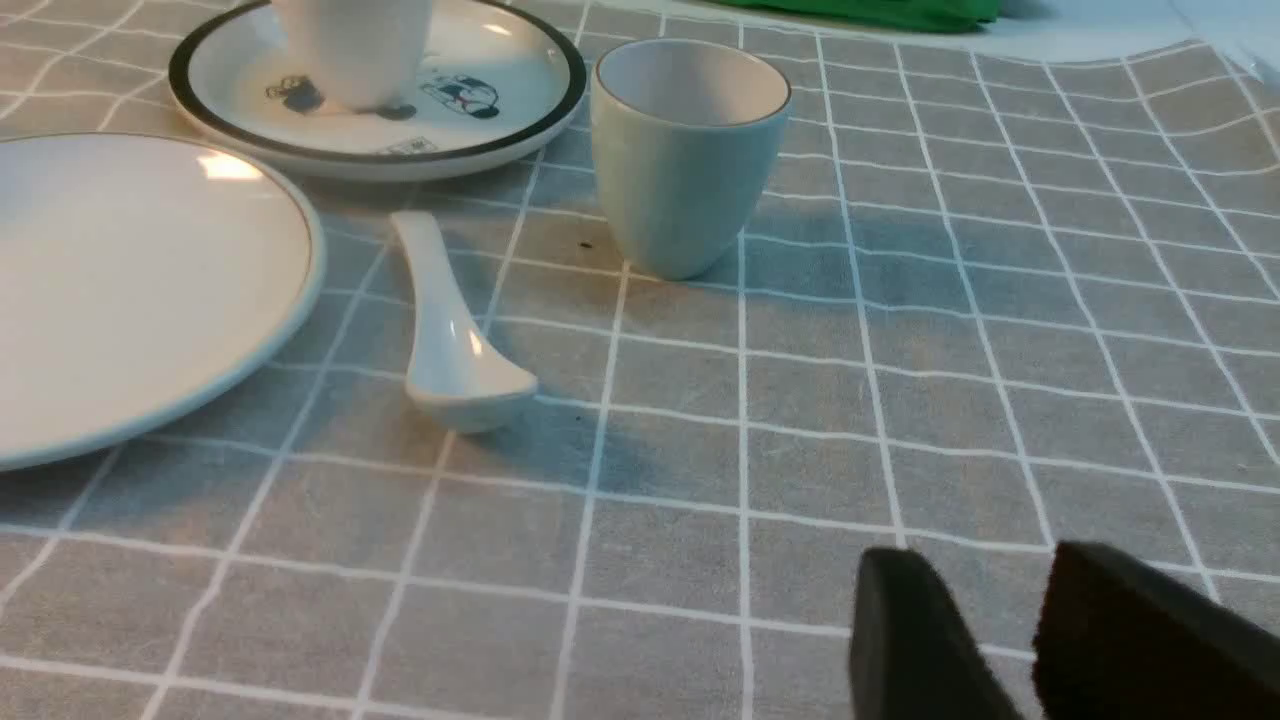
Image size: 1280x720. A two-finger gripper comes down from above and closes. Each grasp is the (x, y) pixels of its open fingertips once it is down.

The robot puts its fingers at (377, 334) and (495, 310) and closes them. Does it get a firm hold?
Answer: Yes

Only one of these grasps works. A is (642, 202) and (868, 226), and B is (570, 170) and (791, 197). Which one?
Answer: B

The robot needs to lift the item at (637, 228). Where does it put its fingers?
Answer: [[567, 135], [796, 168]]

